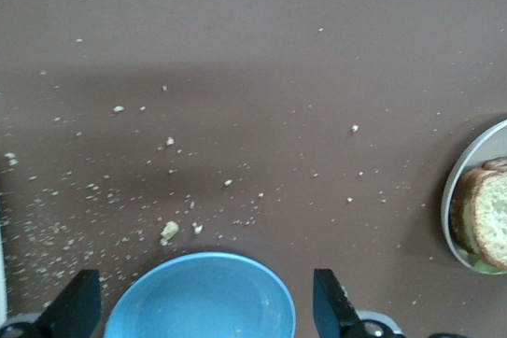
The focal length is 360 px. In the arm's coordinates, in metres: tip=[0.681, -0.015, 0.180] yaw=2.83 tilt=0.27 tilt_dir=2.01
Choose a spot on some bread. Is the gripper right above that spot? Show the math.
Bread: pixel (487, 216)
Going straight down, the gripper lands at: (182, 151)
Offset right in the image ≈ 0.325 m
Offset up in the image ≈ -0.090 m
Image right, in the arm's axes = (cos(yaw), sin(yaw)) = (cos(2.83), sin(2.83)) = (-0.952, 0.307)
Image up, in the arm's axes = (-sin(yaw), cos(yaw)) = (-0.307, -0.952)
Move = offset right * image right + offset up * image up = 0.325 * (-0.952, 0.307) + (-0.090) * (-0.307, -0.952) = (-0.282, 0.185) m
Target = tip + move = (0.681, -0.015) + (-0.282, 0.185) = (0.399, 0.170) m
Distance to move = sqrt((-0.282)^2 + 0.185^2) = 0.337 m
Lined up (within 0.02 m)? 0.337 >= 0.02, so no
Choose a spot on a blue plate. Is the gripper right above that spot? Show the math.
Blue plate: pixel (204, 306)
Going straight down, the gripper lands at: (182, 151)
Offset right in the image ≈ 0.012 m
Offset up in the image ≈ -0.172 m
Image right, in the arm's axes = (cos(yaw), sin(yaw)) = (cos(2.83), sin(2.83)) = (-0.952, 0.307)
Image up, in the arm's axes = (-sin(yaw), cos(yaw)) = (-0.307, -0.952)
Move = offset right * image right + offset up * image up = 0.012 * (-0.952, 0.307) + (-0.172) * (-0.307, -0.952) = (0.041, 0.167) m
Target = tip + move = (0.681, -0.015) + (0.041, 0.167) = (0.722, 0.152) m
Distance to move = sqrt(0.041^2 + 0.167^2) = 0.172 m
Lined up (within 0.02 m)? 0.172 >= 0.02, so no
